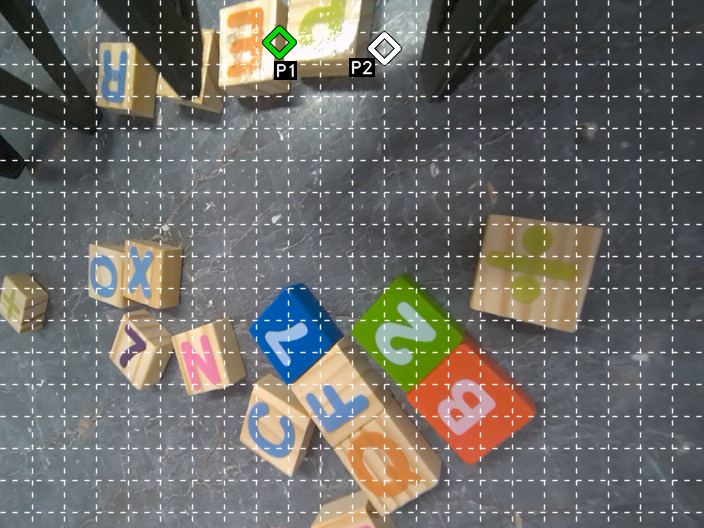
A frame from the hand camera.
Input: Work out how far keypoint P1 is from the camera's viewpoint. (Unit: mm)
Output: approx. 133mm
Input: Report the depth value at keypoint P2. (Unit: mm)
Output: approx. 133mm
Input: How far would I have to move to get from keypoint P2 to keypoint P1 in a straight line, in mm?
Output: approx. 42mm
